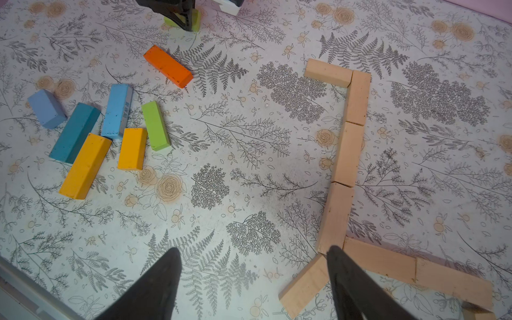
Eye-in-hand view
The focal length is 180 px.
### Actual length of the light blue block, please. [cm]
Somewhere around 9.0 centimeters.

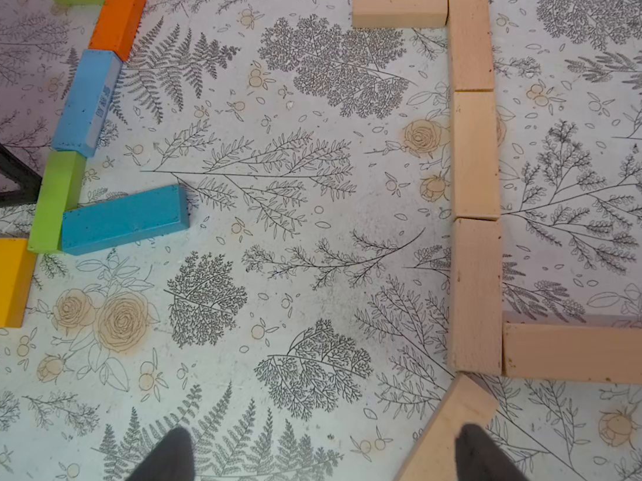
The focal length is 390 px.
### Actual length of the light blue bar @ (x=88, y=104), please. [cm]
Somewhere around 8.7 centimeters.

